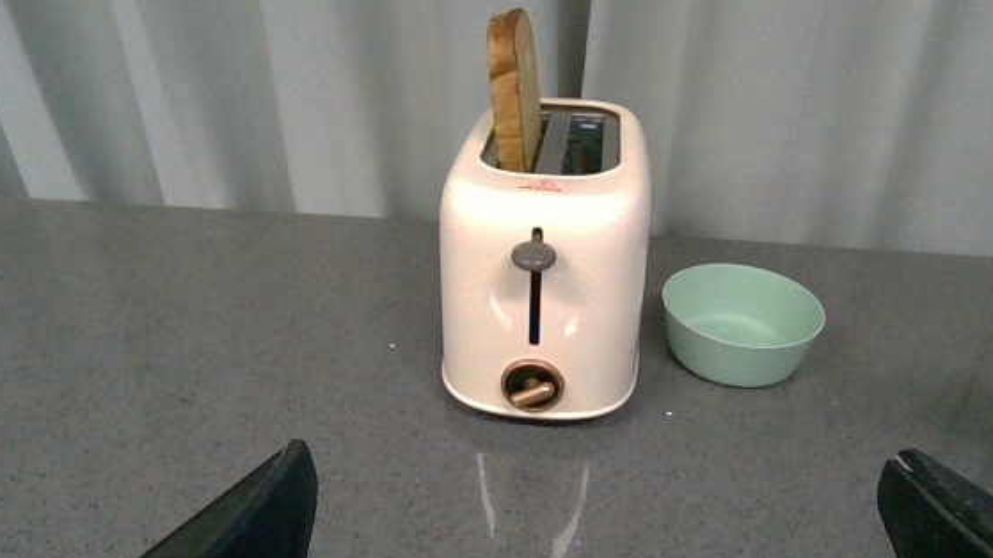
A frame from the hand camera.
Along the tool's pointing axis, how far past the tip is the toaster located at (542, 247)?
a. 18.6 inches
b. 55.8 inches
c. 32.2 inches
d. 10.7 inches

d

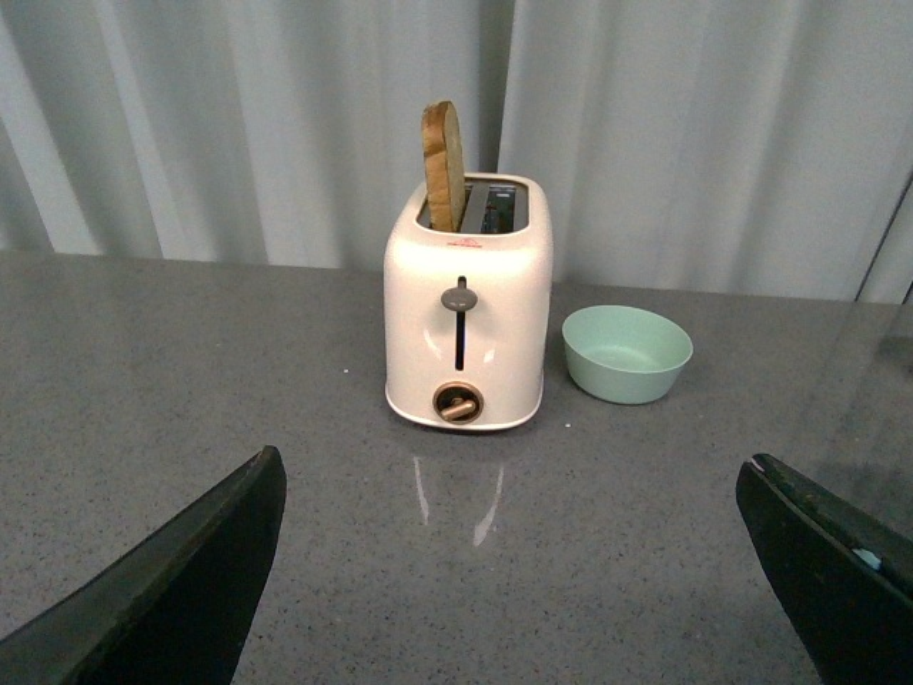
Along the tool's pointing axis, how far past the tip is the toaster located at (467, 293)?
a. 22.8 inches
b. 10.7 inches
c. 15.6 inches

b

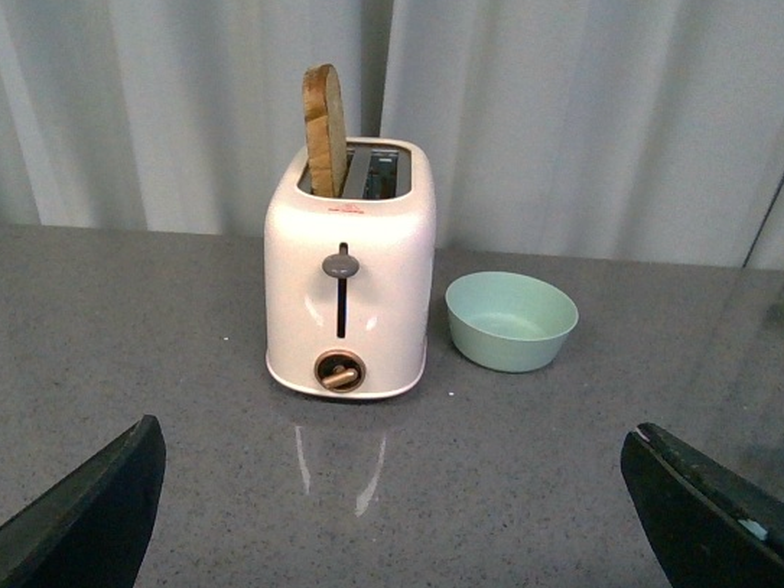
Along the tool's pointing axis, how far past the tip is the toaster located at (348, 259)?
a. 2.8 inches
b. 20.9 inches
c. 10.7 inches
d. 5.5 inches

c

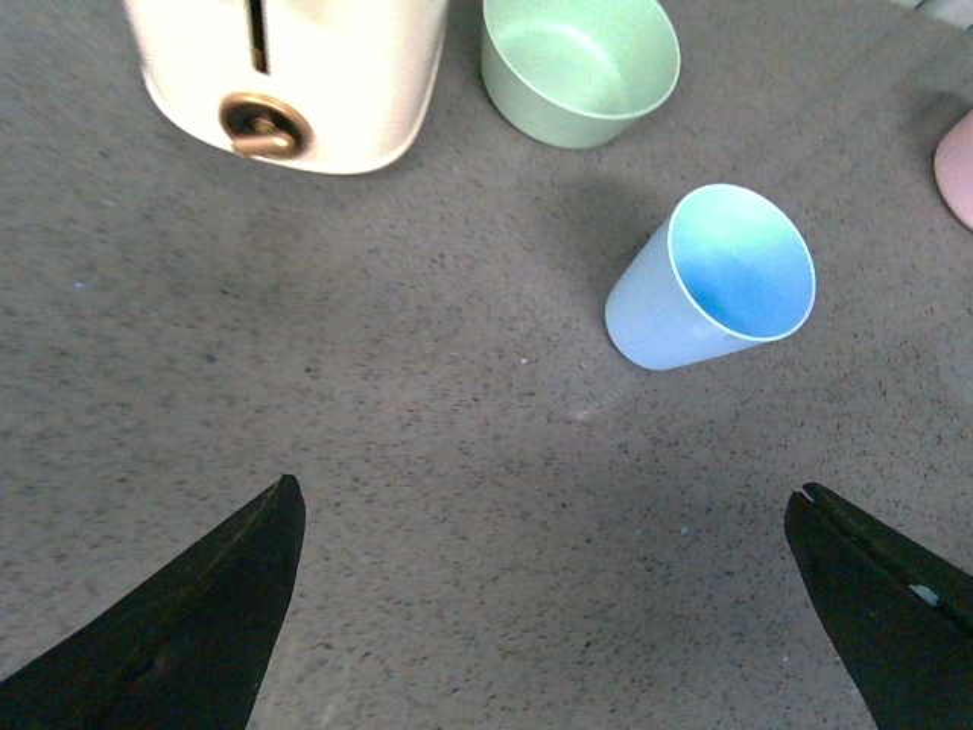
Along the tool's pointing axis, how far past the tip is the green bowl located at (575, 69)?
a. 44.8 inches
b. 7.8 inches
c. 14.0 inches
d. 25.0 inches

c

